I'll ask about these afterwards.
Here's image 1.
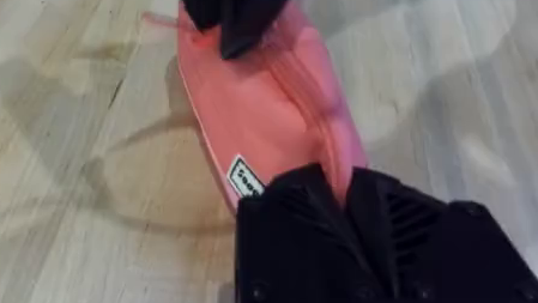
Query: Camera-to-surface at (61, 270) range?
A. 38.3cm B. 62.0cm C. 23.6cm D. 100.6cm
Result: C. 23.6cm
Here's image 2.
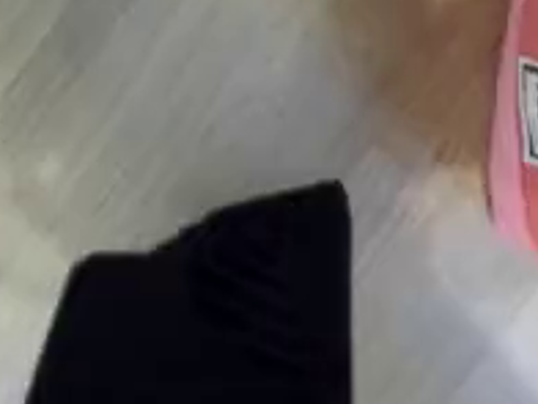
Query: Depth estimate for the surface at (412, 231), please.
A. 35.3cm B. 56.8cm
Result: A. 35.3cm
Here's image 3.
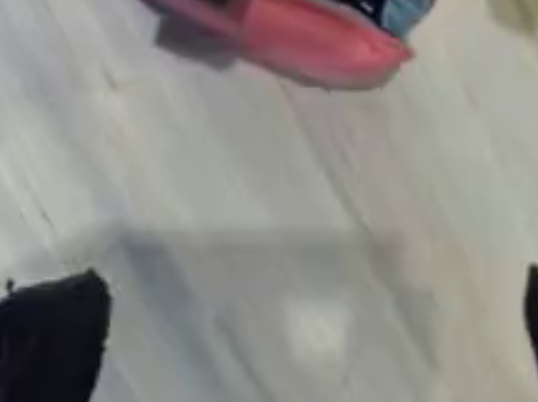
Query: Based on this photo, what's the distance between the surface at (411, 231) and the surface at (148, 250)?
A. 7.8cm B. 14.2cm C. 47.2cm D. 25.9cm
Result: B. 14.2cm
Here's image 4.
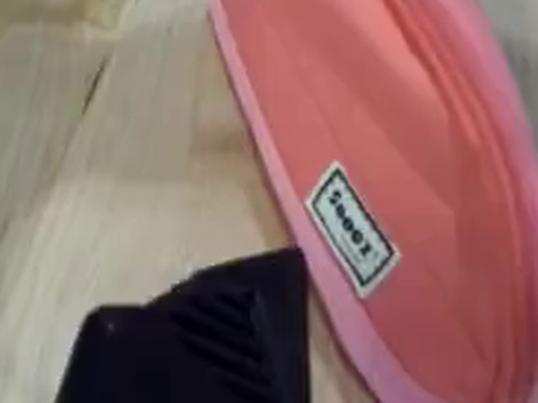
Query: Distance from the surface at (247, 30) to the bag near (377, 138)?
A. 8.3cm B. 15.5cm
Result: A. 8.3cm
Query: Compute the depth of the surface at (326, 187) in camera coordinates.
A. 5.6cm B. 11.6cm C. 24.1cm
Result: C. 24.1cm
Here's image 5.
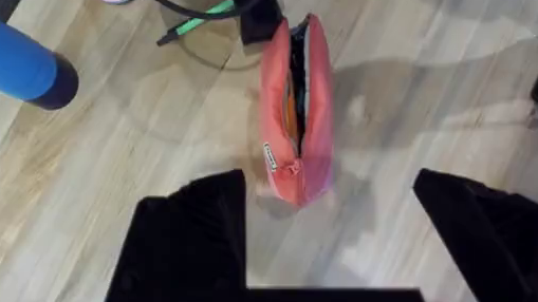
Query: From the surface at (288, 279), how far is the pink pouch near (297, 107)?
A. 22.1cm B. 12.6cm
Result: A. 22.1cm
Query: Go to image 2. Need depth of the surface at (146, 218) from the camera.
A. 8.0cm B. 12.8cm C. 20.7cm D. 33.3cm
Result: D. 33.3cm
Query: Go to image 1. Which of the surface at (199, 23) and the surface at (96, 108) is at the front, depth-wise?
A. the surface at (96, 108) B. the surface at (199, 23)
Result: B. the surface at (199, 23)
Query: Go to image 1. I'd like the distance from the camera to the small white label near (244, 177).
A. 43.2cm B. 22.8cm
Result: B. 22.8cm
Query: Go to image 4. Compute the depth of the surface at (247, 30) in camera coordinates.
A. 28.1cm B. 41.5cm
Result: A. 28.1cm
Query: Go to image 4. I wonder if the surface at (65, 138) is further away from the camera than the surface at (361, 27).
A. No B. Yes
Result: B. Yes
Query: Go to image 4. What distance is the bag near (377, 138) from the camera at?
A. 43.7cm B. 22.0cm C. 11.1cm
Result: B. 22.0cm
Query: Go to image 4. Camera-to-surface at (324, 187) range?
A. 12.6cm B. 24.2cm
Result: B. 24.2cm
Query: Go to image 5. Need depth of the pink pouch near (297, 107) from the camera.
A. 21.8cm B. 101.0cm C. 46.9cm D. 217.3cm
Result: C. 46.9cm
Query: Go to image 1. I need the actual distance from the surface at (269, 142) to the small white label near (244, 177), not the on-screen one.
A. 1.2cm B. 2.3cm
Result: B. 2.3cm
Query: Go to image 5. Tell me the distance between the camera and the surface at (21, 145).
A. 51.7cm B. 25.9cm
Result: A. 51.7cm
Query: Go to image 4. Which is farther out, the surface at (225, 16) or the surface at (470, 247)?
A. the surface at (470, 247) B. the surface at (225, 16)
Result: B. the surface at (225, 16)
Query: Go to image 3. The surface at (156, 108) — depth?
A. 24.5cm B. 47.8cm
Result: B. 47.8cm
